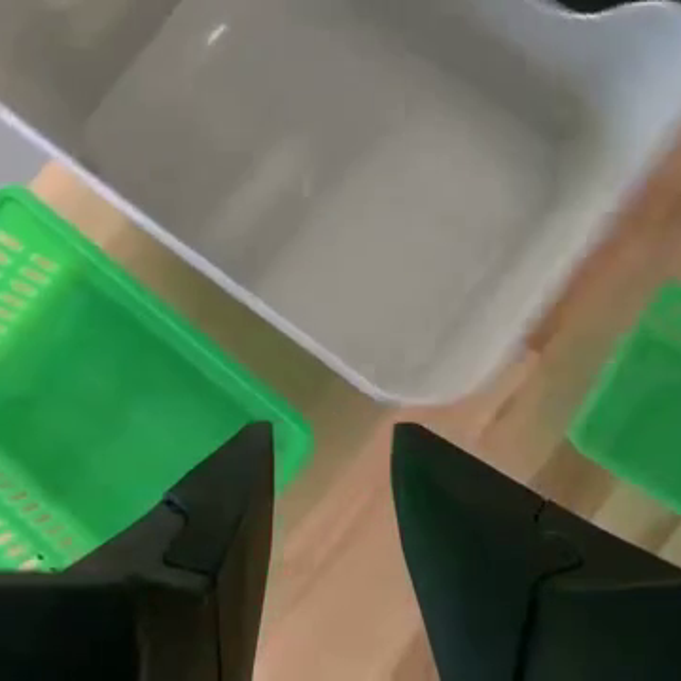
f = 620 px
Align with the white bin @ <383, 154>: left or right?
Right
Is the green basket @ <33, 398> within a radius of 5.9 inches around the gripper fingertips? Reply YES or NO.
NO
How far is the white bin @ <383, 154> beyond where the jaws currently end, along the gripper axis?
Approx. 0.190 metres
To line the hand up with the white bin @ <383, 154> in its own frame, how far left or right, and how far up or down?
Right by 0.031 metres and up by 0.043 metres
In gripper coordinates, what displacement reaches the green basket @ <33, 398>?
Left by 0.124 metres, down by 0.059 metres and forward by 0.150 metres
